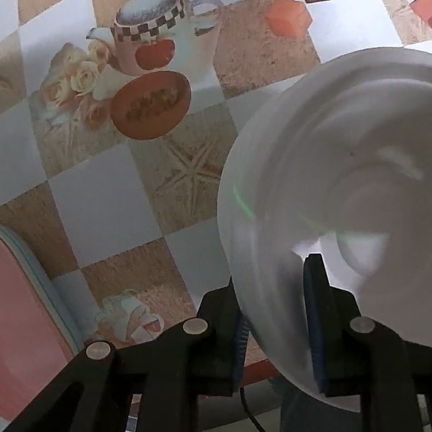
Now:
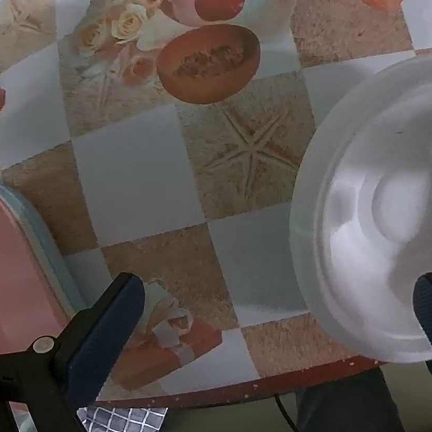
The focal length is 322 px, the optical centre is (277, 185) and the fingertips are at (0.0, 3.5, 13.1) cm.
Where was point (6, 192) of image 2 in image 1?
out of view
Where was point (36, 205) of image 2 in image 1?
[24, 238]
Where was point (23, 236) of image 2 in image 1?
[18, 266]
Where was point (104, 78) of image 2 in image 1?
[69, 125]
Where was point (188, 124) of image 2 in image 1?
[139, 157]
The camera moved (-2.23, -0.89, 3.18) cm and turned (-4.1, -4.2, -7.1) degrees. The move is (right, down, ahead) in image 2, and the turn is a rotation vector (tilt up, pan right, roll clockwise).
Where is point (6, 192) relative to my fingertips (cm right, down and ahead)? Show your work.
Match in image 1: out of view, so can't triangulate
Estimated depth ≈ 14.0 cm
Right of the camera ≈ -16.0 cm
Down from the camera ≈ 0.4 cm
Offset = (right, down, depth) - fingertips = (-16.0, 0.4, 14.0) - (0.0, 3.5, 13.1) = (-16.0, -3.1, 0.9) cm
If I closed now, would that point be between the fingertips? no
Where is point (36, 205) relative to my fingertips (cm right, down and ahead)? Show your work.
Match in image 1: (24, 238)
Lens distortion: too large to triangulate
Estimated depth ≈ 15.6 cm
Right of the camera ≈ -14.7 cm
Down from the camera ≈ 1.2 cm
Offset = (right, down, depth) - fingertips = (-14.7, 1.2, 15.6) - (0.0, 3.5, 13.1) = (-14.7, -2.3, 2.5) cm
If I closed now, would that point be between the fingertips? no
